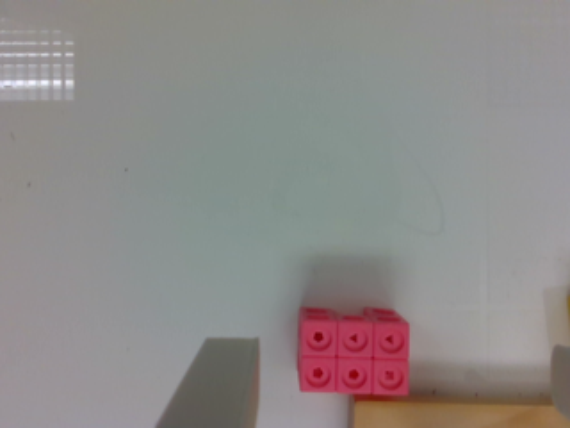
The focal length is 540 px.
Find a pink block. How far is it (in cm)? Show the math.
Position in the image: (390, 371)
Endpoints: (374, 378), (408, 378)
Size in the image = 408 − 374 = 34 px
Real size ≈ 1.8 cm
Depth = focal length × real size ÷ size in the image = 540 × 1.8 ÷ 34 = 28.6 cm
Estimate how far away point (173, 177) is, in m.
0.329
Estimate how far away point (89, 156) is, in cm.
32.8
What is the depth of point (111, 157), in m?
0.328
